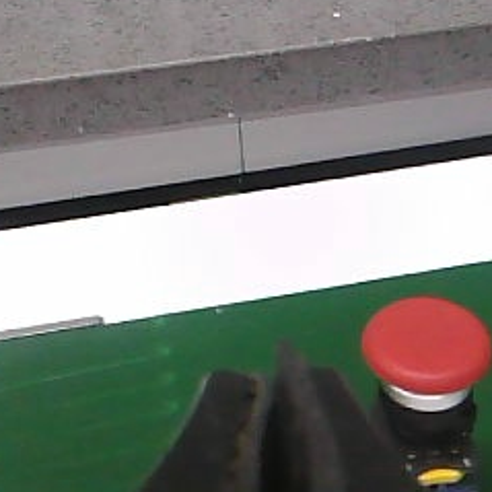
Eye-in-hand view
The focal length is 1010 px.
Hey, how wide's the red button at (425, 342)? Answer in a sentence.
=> To fit around the red button at (425, 342), the fingers should spread 3.9 cm.
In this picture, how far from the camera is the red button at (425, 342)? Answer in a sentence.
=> The red button at (425, 342) has a depth from the camera of 30.9 cm.
